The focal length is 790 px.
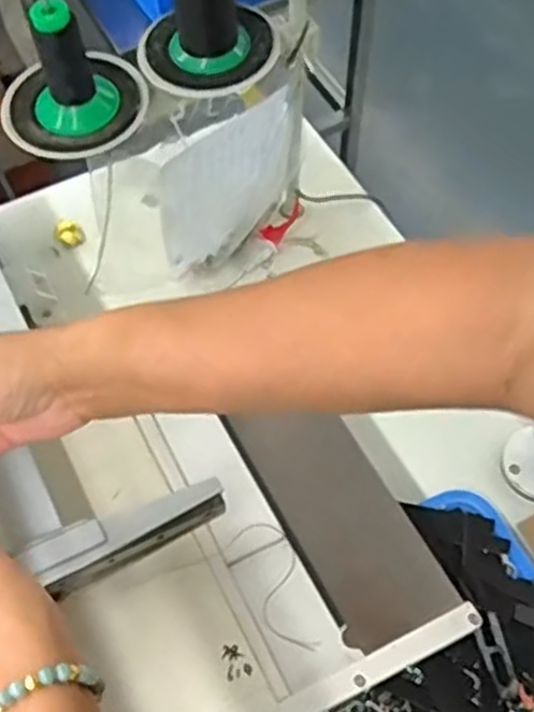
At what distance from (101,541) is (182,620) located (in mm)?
91

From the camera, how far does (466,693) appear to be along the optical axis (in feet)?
2.122

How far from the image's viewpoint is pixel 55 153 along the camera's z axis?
692mm

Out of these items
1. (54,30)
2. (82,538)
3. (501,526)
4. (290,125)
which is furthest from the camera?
(290,125)

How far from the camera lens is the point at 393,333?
366 mm

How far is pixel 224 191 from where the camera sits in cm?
84.8

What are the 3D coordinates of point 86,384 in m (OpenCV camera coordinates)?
(-0.091, 0.014, 0.394)

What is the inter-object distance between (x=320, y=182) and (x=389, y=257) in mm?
692

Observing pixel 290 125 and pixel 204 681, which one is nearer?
pixel 204 681

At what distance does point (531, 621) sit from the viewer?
672mm

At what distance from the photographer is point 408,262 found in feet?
1.208

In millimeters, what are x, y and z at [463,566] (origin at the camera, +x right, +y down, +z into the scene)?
(174, 186, 693)

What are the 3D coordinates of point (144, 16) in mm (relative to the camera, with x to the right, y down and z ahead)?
(-209, -571, 1392)

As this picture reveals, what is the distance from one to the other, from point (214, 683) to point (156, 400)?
268 mm

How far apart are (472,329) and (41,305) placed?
0.627 metres

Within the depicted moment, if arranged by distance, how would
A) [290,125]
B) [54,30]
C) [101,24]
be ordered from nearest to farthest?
[54,30] < [290,125] < [101,24]

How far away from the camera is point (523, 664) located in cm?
65.7

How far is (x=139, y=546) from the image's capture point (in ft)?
1.879

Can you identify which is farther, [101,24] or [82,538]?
[101,24]

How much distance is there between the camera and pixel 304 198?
0.975 meters

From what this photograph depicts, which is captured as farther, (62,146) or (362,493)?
(362,493)

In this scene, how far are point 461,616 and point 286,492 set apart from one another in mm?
243

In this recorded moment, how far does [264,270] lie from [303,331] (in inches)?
22.45
